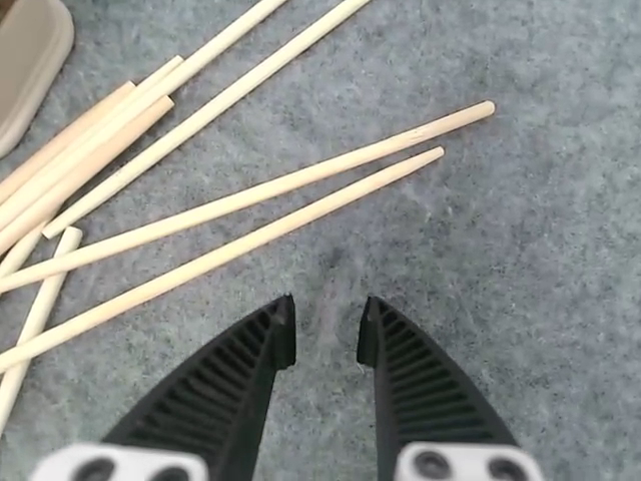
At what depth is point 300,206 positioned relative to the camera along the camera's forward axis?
0.549 ft

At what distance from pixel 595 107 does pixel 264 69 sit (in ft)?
0.43

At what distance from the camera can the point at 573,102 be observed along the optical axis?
180mm

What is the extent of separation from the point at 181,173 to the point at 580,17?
0.569 ft

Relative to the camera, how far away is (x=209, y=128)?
17.1 centimetres

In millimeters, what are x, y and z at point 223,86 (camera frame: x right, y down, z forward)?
(-35, -56, 173)

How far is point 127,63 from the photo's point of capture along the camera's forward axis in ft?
0.56

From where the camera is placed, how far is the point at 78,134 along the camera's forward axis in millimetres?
160

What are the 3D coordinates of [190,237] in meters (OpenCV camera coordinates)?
(-0.045, 0.001, 0.163)

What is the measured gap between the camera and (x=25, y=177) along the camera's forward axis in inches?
6.16

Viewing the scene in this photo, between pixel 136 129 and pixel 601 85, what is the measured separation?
0.18m

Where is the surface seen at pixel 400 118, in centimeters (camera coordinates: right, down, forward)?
(3.2, -4.5, 17.5)

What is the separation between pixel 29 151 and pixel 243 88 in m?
0.08

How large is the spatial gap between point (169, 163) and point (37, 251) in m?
0.05

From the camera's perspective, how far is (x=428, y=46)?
181 millimetres

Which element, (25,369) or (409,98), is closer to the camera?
(25,369)

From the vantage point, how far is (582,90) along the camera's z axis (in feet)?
0.60

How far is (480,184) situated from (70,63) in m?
0.16

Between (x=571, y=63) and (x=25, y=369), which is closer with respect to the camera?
(x=25, y=369)

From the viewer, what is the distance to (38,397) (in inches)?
5.90

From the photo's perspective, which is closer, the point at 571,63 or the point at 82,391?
the point at 82,391
